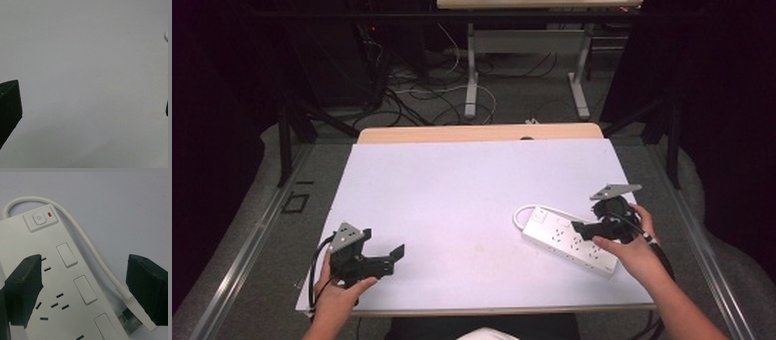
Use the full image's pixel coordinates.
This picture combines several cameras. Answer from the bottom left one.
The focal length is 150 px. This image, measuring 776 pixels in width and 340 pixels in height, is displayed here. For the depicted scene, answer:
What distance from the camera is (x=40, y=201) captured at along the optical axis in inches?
8.79

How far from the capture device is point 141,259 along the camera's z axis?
3.77 inches

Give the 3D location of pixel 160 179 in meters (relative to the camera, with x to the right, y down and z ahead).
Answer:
(0.139, -0.140, 0.288)

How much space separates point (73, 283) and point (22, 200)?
0.490ft

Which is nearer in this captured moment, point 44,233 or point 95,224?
point 44,233

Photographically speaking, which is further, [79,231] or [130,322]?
[79,231]

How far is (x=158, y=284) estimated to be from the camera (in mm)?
76

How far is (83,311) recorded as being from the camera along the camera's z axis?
15.1 centimetres

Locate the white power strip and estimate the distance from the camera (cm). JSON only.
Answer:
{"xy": [13, 242], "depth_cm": 17.0}

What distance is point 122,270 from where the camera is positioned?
0.671 ft

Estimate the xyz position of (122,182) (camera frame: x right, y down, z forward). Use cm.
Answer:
(6.6, -12.8, 27.1)

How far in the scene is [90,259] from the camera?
20.3 centimetres

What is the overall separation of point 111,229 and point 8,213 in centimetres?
14.9

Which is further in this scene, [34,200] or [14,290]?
[34,200]

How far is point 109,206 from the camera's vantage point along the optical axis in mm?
246

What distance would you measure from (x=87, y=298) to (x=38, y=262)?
83 millimetres

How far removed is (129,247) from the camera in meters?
0.22

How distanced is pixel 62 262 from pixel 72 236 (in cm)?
5.7
